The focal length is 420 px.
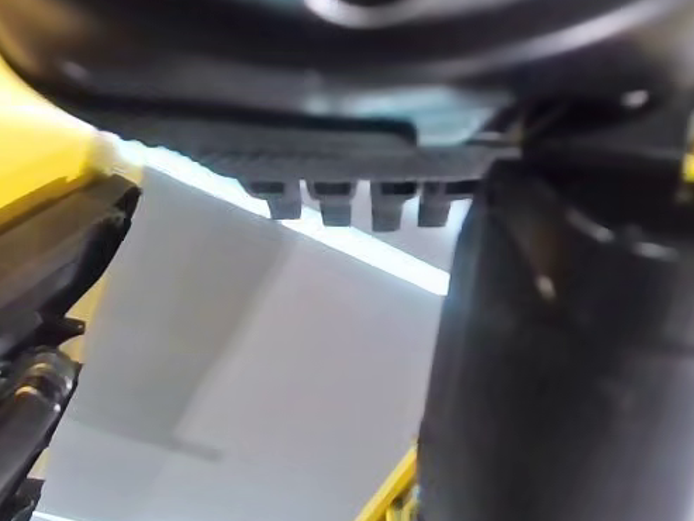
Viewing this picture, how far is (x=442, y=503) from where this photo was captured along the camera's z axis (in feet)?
0.225

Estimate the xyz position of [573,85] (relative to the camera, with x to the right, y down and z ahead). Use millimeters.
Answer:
(27, -21, 49)

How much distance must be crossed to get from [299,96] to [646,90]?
0.042 meters

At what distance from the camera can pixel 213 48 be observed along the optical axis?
5.1cm

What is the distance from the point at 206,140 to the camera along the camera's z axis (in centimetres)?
6.3

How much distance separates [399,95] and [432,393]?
48 millimetres

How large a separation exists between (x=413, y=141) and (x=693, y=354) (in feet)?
0.136

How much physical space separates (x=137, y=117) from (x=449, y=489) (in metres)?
0.073

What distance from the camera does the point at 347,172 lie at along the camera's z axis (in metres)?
0.072

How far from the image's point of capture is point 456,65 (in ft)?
0.160

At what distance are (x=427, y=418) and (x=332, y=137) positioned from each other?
0.050m

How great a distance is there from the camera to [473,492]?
0.199 feet

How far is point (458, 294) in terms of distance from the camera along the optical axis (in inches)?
2.45

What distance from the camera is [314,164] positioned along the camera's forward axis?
68 mm

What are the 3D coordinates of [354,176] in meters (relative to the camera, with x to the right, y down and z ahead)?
(0.001, -0.015, 0.074)

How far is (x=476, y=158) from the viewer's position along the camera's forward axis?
0.062 m

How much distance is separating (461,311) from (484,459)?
0.021m

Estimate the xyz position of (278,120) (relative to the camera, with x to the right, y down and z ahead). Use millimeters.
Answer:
(-9, -19, 58)
